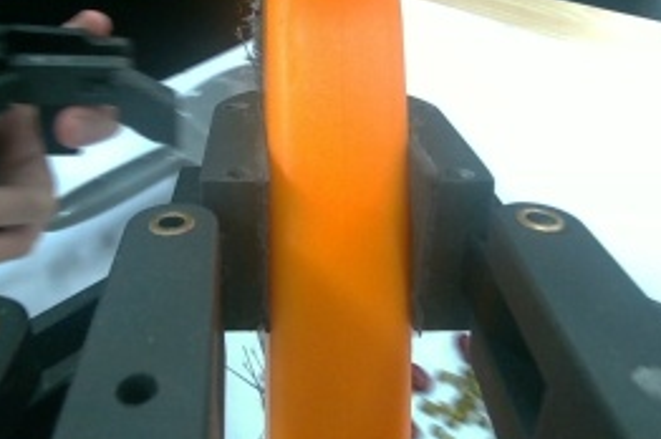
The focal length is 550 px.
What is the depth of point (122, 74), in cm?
22.5
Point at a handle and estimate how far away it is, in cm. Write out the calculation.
Location: (334, 155)
Edge pixels: (266, 144), (407, 143)
Span in pixels = √((407 − 266)² + (144 − 143)²) = 141 px
True span ≈ 2.2 cm
Depth = focal length × true span / span in pixels = 550 × 2.2 / 141 = 8.6 cm
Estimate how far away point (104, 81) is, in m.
0.23
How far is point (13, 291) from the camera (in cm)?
36.3
